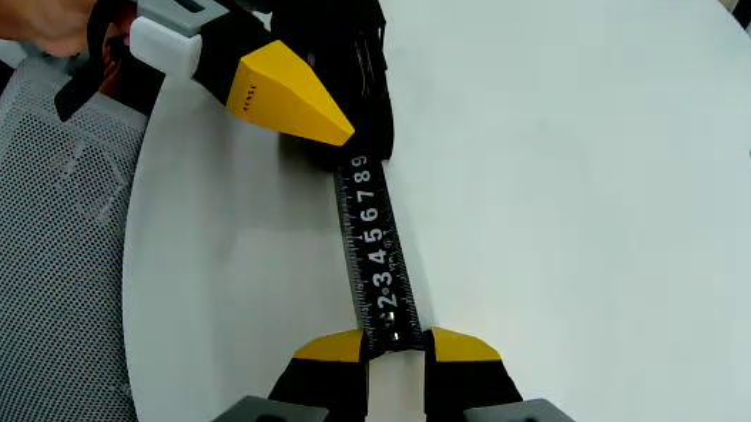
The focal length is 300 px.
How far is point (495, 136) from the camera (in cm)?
16.1
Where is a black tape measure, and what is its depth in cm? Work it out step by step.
Position in the image: (381, 284)
Opposite edges: (347, 262), (401, 249)
Size in the image = sqrt((401 - 347)^2 + (262 - 249)^2) = 56 px
Actual size ≈ 2.3 cm
Distance = focal length * actual size / size in the image = 300 * 2.3 / 56 = 12.3 cm
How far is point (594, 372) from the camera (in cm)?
10.5
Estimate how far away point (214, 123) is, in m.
0.184
